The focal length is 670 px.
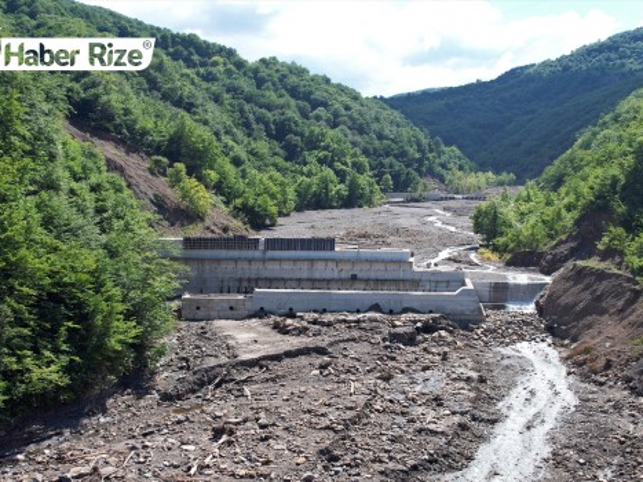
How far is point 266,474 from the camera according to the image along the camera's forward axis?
23806 millimetres

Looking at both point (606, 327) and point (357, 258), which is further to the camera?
point (357, 258)

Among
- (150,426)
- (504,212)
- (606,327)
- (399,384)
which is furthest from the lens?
(504,212)

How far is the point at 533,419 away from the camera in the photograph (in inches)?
1202

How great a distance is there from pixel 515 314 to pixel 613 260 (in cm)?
789

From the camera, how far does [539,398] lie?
33283 millimetres

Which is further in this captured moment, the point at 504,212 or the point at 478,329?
the point at 504,212

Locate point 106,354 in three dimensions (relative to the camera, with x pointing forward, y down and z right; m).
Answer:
(31.09, 5.16, -9.73)

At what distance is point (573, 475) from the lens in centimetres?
2460

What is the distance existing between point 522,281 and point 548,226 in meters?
14.5

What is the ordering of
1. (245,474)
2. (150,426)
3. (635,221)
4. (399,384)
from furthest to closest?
(635,221) > (399,384) > (150,426) > (245,474)

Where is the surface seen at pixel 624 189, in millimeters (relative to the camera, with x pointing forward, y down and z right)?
(53742, -4221, 24764)

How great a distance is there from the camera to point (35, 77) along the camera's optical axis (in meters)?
58.0

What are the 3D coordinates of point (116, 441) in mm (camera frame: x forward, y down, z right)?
(27088, 7938, -8106)

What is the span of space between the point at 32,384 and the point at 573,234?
151 feet

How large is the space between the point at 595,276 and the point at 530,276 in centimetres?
865

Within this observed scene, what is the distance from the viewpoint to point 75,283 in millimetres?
30332

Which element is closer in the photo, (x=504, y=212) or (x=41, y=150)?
(x=41, y=150)

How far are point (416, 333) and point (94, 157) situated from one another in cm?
3704

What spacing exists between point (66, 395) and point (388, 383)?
1494 centimetres

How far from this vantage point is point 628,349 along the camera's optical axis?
35.7 metres

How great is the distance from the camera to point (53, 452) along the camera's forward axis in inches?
1021

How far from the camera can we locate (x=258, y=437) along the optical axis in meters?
26.8
